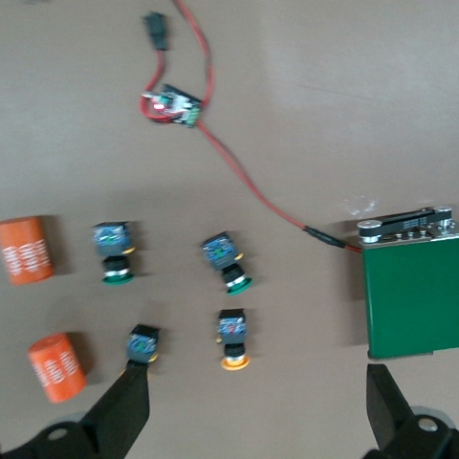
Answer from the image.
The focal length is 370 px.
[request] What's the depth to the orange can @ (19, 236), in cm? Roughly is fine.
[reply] Roughly 44cm.
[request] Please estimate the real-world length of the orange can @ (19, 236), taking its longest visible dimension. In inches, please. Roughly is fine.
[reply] Roughly 3in.
